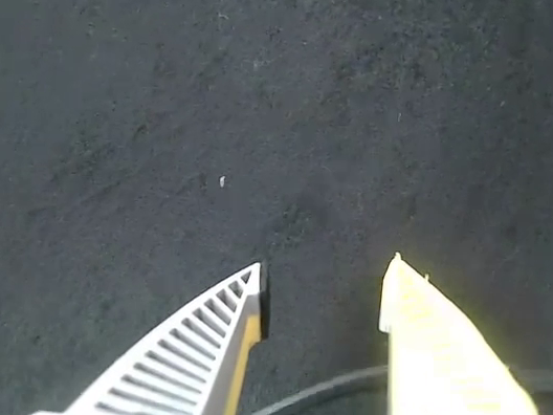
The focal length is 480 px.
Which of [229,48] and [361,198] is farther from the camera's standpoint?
[229,48]

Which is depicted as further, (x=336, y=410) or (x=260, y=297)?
(x=336, y=410)

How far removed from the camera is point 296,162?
7.03 inches

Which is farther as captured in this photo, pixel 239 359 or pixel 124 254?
pixel 124 254

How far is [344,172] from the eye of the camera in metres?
0.17

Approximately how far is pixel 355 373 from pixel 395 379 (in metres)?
0.07

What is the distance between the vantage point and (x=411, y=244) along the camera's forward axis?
0.16 meters

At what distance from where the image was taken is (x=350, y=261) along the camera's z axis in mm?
163

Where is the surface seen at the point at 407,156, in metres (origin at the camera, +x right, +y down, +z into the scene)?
(0.047, -0.018, 0.170)

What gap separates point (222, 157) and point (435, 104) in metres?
0.08

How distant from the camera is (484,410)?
79mm

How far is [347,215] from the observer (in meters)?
0.17

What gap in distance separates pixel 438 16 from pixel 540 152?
0.07 meters

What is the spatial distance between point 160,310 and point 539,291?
127 millimetres

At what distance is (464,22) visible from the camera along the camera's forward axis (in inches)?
7.13

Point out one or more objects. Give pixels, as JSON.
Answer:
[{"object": "black cord", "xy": [310, 399]}]

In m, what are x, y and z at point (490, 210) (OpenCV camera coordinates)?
(0.072, 0.001, 0.158)

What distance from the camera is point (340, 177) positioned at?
6.81 inches
